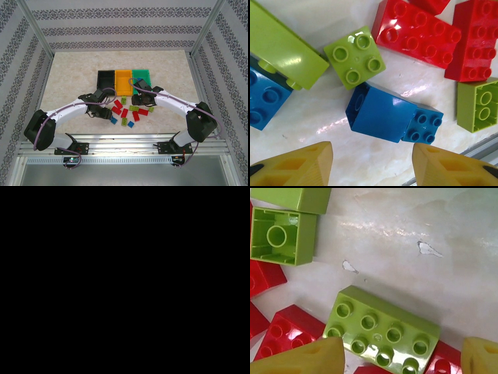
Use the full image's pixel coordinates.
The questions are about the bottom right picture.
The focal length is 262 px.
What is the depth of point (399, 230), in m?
0.163
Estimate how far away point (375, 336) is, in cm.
15.0
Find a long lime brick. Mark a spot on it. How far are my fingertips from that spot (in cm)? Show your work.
Where the fingertips would meet: at (403, 349), depth ≈ 9.3 cm
Long lime brick: at (381, 331), depth ≈ 15.0 cm
Forward = object depth − fingertip depth = 15.0 − 9.3 = 5.7 cm
Right of the fingertips ≈ -1.2 cm
Down from the fingertips ≈ 1.1 cm
Distance = √(forward² + right² + down²) = √(5.7² + (-1.2)² + 1.1²) = 5.9 cm
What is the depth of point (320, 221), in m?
0.172
